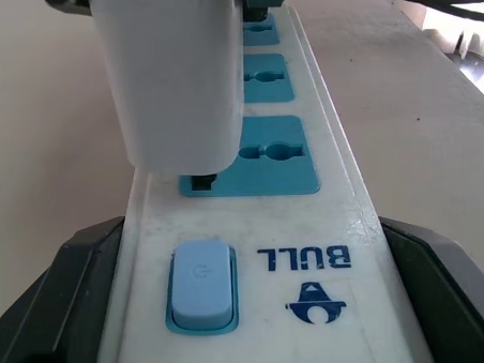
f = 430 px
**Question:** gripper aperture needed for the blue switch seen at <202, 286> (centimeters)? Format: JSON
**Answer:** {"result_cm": 1.1}

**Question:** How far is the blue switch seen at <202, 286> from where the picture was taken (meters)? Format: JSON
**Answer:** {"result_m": 0.076}

